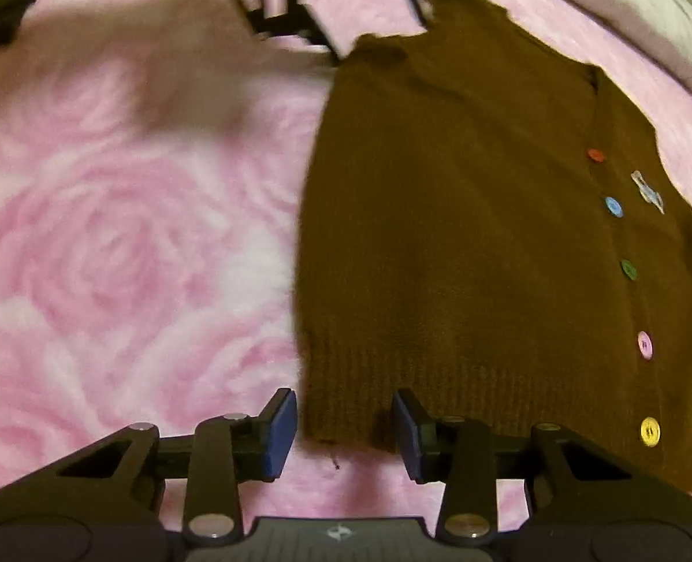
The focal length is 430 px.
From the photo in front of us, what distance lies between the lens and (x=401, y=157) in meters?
0.252

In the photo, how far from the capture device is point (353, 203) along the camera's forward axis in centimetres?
22.5

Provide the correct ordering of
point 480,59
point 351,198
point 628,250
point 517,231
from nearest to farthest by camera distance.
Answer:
point 351,198 < point 517,231 < point 628,250 < point 480,59

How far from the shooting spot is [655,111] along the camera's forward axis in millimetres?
544

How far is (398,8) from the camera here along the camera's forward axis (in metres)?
0.365

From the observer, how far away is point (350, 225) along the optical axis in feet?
0.716

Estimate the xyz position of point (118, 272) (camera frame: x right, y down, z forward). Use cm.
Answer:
(-10.0, -0.5, 17.3)

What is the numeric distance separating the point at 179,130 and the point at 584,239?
0.280 m

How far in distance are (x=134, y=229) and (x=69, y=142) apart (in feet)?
0.239

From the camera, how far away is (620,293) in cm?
27.4

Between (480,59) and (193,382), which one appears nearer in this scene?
(193,382)

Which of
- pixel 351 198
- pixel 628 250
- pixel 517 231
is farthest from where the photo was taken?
pixel 628 250

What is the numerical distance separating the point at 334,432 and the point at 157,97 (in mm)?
210

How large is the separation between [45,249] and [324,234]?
5.31 inches

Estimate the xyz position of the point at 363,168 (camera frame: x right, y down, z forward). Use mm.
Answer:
(10, -63, 239)

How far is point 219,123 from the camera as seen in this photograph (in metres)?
0.230

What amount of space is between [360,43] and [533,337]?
24.1 cm

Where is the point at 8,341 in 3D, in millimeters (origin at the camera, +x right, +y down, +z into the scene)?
(-140, 23, 139)

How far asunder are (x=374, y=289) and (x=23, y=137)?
0.211m

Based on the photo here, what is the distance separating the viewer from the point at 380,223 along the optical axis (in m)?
0.225

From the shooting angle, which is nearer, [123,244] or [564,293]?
[123,244]

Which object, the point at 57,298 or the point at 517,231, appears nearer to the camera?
the point at 57,298

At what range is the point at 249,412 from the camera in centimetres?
16.7
